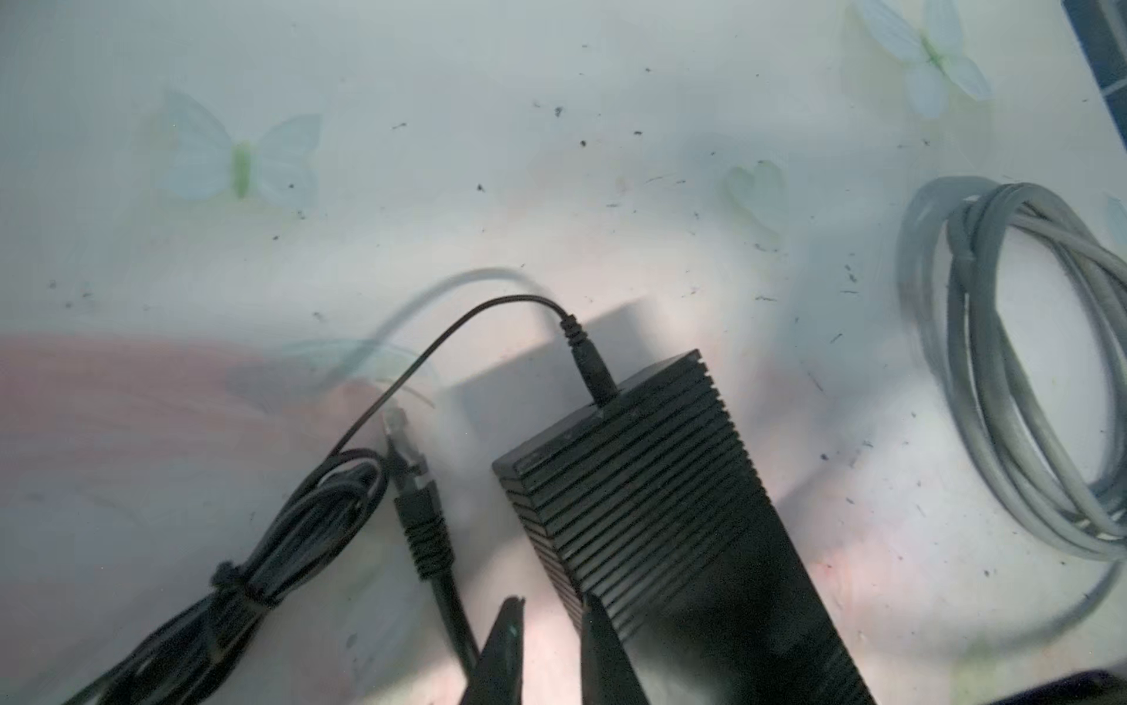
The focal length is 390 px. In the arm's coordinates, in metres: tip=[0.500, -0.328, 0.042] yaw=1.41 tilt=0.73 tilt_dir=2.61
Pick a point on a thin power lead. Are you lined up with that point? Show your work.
Thin power lead: pixel (589, 372)
Spot straight below the gripper: (515, 584)
Error right in the picture ~ 0.023 m
Error up in the picture ~ 0.062 m
Picture right, in the arm's axes = (cos(yaw), sin(yaw)) = (cos(1.41), sin(1.41)) = (0.160, 0.987)
Picture up, in the arm's axes = (-sin(yaw), cos(yaw)) = (-0.987, 0.160)
Move = error right * picture right + error up * picture up = 0.023 * (0.160, 0.987) + 0.062 * (-0.987, 0.160) = (-0.058, 0.033) m
Goal = tip + move = (0.500, -0.328) + (-0.058, 0.033) = (0.442, -0.295) m
Distance to move = sqrt((-0.058)**2 + 0.033**2) = 0.067 m
Lined up (within 0.02 m)? 0.067 >= 0.02, so no
